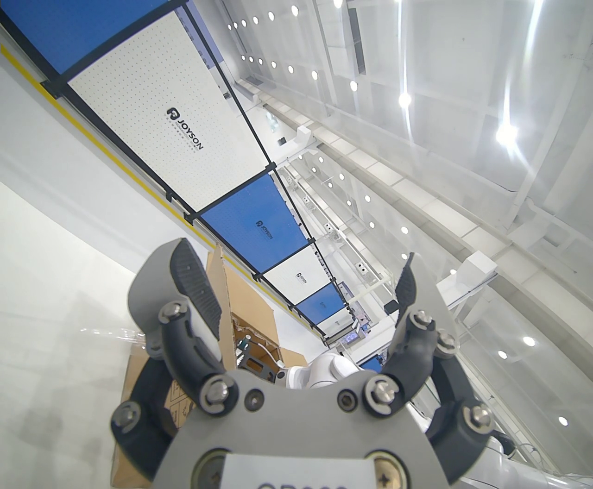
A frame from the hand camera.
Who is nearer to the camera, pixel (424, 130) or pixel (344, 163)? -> Pixel (424, 130)
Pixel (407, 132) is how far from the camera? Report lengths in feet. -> About 29 feet
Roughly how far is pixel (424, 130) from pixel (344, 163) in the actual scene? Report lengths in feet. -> About 13 feet
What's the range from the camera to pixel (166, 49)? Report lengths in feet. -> About 5 feet
